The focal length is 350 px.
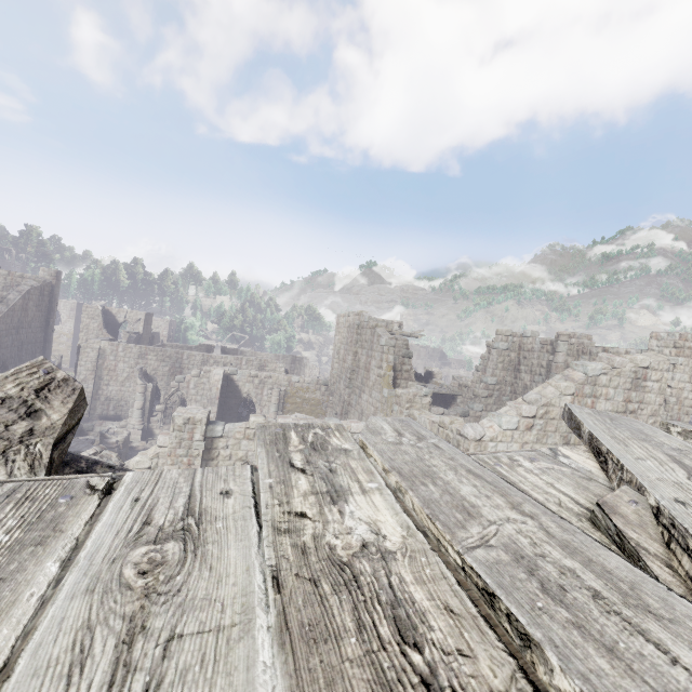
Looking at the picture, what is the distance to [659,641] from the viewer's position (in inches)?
33.8

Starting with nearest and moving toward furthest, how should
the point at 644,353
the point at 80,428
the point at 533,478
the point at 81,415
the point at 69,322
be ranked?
1. the point at 533,478
2. the point at 81,415
3. the point at 644,353
4. the point at 80,428
5. the point at 69,322

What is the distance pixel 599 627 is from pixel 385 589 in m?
0.55

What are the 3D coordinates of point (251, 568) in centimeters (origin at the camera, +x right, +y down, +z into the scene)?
(-30, 70, 109)

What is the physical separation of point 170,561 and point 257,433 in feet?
3.05

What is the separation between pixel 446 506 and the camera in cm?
141

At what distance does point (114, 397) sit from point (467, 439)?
29.2m

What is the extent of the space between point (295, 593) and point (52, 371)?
1.84 meters

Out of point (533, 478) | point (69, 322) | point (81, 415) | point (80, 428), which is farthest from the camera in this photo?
point (69, 322)

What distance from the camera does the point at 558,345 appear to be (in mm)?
19438

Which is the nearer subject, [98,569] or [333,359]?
[98,569]

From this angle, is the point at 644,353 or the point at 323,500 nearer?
the point at 323,500

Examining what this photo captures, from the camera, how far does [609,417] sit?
294 cm

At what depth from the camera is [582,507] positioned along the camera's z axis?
5.28 ft

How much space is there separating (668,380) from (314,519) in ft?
61.8

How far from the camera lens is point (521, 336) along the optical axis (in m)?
22.9

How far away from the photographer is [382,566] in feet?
3.65

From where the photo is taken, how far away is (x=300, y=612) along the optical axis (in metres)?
0.94

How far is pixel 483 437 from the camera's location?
12.3 meters

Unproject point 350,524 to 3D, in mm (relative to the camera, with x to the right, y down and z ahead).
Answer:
(18, 675, 1305)

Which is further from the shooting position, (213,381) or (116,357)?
(116,357)

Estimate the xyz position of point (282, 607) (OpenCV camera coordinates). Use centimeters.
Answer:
(-17, 72, 96)

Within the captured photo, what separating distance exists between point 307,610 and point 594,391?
1588 cm
